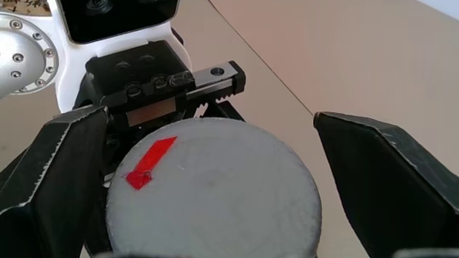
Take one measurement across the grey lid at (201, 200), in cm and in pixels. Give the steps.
Physical size ~ 5.3 cm
Opposite edges: (106, 200), (320, 200)
Apparent size = 320 - 106 = 214 px
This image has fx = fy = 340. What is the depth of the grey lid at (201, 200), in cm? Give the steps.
Distance from the camera = focal length * physical size / apparent size = 340 * 5.3 / 214 = 8.4 cm
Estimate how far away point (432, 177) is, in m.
0.062
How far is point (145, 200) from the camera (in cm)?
8.3
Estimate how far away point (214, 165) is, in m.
0.089
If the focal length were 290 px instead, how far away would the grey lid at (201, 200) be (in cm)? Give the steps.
Distance from the camera = focal length * physical size / apparent size = 290 * 5.3 / 214 = 7.2 cm
